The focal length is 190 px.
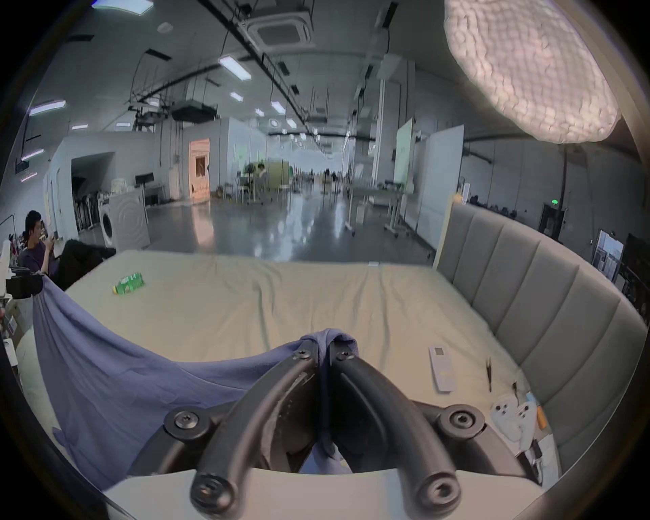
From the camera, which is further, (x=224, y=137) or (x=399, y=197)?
(x=224, y=137)

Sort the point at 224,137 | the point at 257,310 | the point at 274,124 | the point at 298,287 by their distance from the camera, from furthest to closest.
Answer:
the point at 274,124
the point at 224,137
the point at 298,287
the point at 257,310

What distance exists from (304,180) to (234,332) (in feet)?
22.361

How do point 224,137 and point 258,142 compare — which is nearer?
point 224,137

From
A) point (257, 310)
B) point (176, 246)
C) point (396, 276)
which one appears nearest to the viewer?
point (257, 310)

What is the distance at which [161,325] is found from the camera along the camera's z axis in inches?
16.68

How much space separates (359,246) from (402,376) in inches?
88.22

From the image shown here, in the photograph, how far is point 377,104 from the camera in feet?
16.553

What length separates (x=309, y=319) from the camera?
545 mm

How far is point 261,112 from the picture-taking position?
564.8 centimetres

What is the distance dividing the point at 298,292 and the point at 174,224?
4.160 meters

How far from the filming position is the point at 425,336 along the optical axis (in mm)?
486

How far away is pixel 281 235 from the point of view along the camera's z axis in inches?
110.74

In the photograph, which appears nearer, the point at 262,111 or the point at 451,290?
the point at 451,290

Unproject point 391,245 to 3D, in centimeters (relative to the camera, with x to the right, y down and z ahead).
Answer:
(96.9, -21.8, 268.6)

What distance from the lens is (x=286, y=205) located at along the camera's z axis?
4.855m

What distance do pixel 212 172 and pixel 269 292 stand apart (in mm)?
7333

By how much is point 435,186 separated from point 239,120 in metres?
7.379

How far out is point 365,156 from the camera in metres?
6.269

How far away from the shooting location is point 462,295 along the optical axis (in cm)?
65.0

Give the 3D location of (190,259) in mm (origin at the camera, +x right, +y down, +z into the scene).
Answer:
(-690, -4, 826)

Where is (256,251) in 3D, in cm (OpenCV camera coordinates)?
(-82.6, -10.3, 221.3)

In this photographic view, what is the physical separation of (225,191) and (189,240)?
390.5 cm
